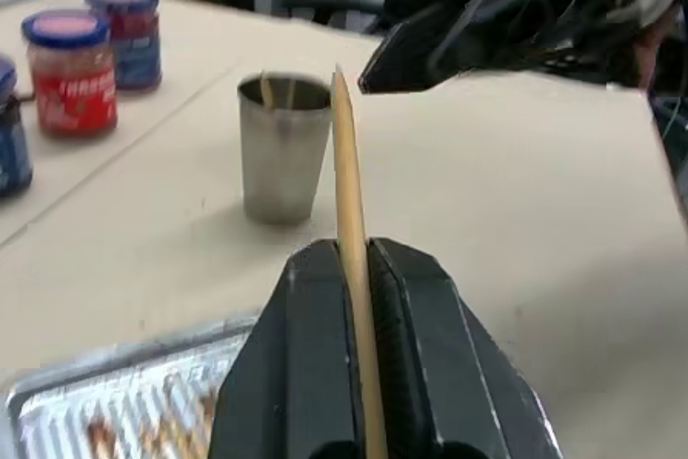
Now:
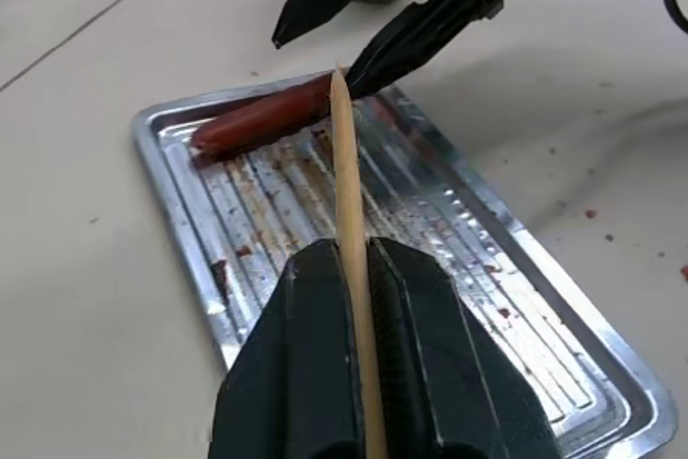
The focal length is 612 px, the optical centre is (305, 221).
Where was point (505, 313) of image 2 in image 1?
out of view
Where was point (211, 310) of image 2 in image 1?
out of view
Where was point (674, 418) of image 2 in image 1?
out of view
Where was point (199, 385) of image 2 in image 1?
out of view
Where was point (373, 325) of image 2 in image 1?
on the gripper
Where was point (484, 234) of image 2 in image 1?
out of view
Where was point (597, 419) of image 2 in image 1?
out of view
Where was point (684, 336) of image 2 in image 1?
out of view
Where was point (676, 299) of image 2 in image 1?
out of view
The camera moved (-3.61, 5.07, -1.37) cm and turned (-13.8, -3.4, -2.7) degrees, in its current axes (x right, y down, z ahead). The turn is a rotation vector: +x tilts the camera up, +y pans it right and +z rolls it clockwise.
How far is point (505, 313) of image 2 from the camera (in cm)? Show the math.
Match in image 1: out of view, so can't triangulate
Depth by eye ≈ 23.2 cm
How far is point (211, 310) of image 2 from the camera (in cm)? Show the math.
Match in image 1: out of view, so can't triangulate
Depth by eye ≈ 21.3 cm
